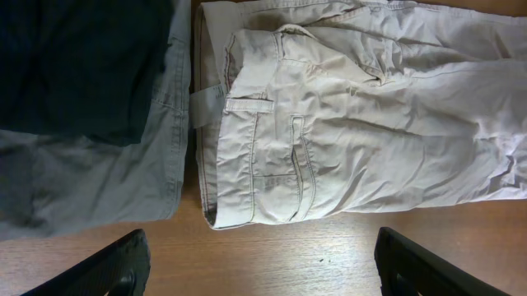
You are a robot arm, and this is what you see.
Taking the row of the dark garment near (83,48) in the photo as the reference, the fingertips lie below it.
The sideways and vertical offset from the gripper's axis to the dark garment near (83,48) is 5 in left and 2 in up.
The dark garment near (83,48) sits 7 in from the gripper's fingertips.
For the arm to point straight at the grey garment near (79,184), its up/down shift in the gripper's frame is 2 in down.
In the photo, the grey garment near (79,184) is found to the left of the gripper.
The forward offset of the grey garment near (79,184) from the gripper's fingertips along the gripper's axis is 4 in.
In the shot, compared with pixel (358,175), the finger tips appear lower.
